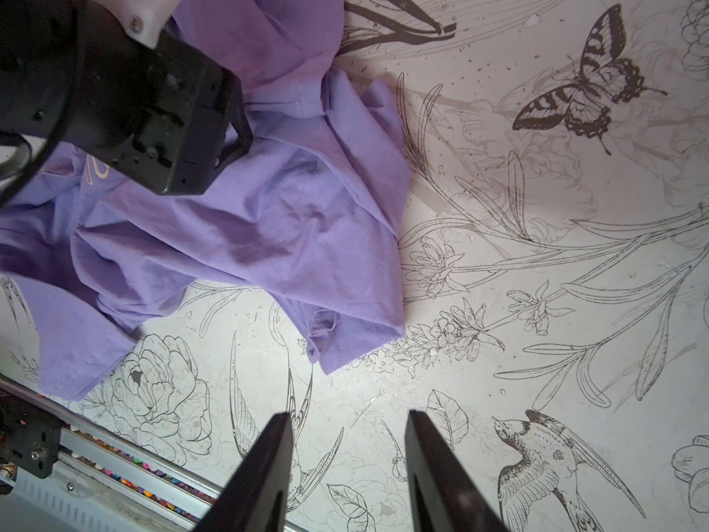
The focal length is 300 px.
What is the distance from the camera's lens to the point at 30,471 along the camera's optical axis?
34.2cm

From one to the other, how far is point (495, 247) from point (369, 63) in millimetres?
166

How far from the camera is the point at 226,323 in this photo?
28.3 cm

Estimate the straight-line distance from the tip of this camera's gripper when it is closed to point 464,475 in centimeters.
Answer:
3.8

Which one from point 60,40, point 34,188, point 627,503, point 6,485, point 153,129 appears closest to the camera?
point 60,40

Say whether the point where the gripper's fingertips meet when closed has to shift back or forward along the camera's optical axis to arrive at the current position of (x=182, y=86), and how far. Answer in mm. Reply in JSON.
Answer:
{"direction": "forward", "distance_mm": 29}

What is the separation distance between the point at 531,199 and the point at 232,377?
0.296 m

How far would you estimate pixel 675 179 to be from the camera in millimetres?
206

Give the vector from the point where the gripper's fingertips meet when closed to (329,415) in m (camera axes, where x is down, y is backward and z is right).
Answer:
(0.077, -0.177, -0.022)

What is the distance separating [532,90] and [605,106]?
48mm

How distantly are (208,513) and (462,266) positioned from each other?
21.5 cm

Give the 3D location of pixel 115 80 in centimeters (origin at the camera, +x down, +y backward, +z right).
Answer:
(-6.5, -10.9, -9.0)

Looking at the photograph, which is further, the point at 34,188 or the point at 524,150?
the point at 34,188

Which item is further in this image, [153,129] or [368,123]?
[368,123]

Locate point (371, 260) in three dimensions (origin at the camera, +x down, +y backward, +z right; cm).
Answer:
(-0.4, -22.1, 1.2)

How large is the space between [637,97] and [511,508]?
0.993 feet

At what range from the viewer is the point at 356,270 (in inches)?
8.84

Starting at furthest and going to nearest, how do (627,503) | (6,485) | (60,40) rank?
(6,485) > (627,503) > (60,40)

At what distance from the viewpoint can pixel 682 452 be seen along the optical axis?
0.738 ft

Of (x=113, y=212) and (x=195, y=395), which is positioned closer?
(x=113, y=212)

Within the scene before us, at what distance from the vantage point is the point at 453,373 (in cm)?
24.8

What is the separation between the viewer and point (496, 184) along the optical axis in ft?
0.742

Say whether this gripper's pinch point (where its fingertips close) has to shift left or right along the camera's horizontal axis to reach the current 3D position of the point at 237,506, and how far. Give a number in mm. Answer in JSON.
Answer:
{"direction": "left", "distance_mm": 23}

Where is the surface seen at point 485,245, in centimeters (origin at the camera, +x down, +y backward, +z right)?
(-1.5, -23.2, 10.1)

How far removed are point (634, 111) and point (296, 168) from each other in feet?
0.782

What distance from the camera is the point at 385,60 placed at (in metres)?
0.230

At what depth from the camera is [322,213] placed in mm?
229
